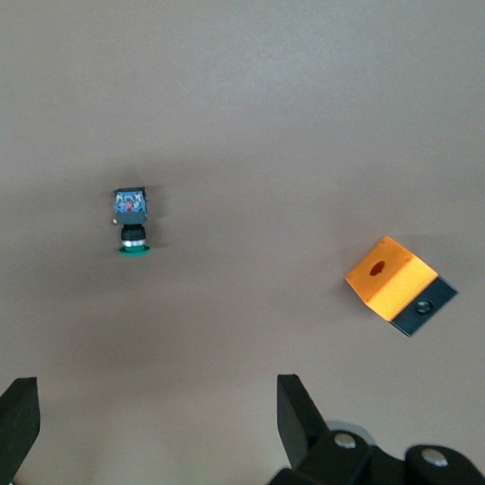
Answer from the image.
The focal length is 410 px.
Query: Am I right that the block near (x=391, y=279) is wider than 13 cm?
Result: No.
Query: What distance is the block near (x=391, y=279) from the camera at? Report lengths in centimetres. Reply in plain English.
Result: The camera is separated from the block near (x=391, y=279) by 42.2 cm.
